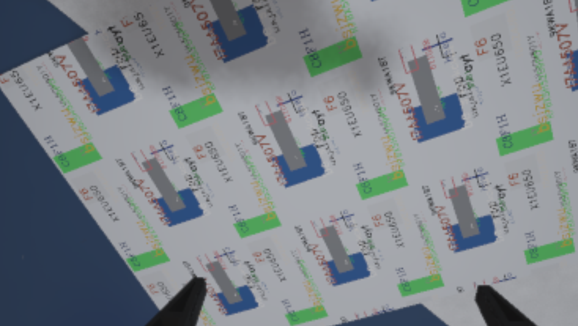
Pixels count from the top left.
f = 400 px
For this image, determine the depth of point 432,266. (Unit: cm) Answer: about 23.0cm
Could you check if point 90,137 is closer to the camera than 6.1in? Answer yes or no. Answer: no
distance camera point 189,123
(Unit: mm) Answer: about 201mm
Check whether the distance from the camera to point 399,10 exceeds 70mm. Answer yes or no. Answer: yes
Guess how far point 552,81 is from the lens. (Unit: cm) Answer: about 17.6cm
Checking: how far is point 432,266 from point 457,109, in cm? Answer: about 9.5cm
